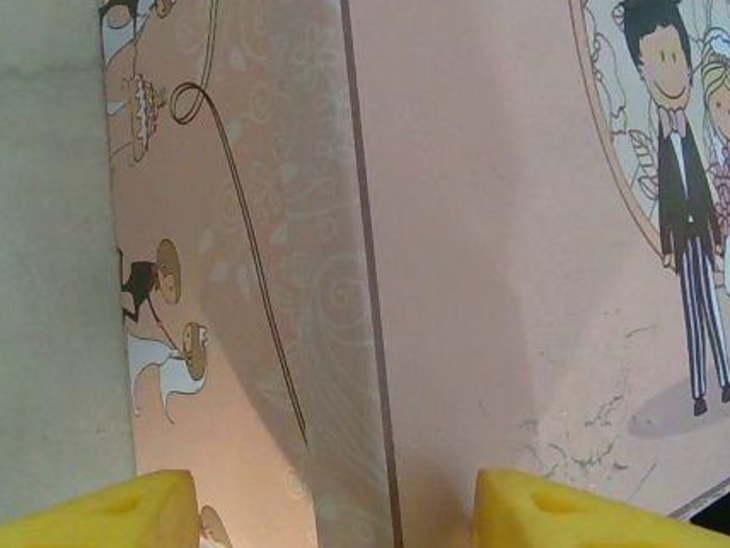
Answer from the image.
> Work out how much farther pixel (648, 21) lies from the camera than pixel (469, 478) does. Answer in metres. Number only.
0.053
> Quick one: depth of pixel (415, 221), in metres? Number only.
0.096
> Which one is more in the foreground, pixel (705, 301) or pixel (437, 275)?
pixel (437, 275)
